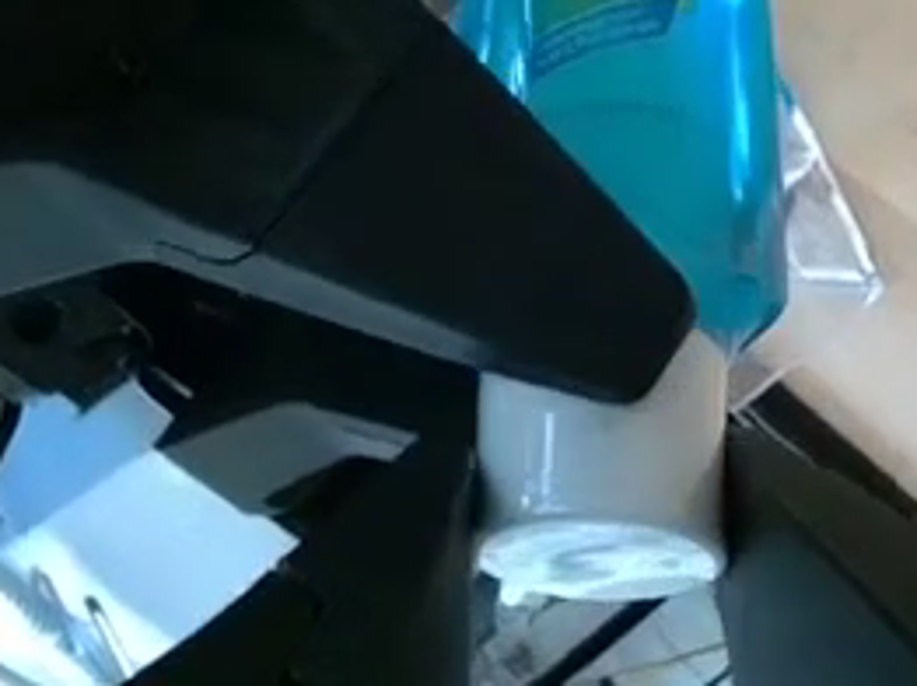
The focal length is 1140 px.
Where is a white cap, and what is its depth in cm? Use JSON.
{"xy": [603, 502], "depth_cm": 9.3}
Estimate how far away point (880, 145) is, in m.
0.353
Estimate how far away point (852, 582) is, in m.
0.074
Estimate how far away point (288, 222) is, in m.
0.101
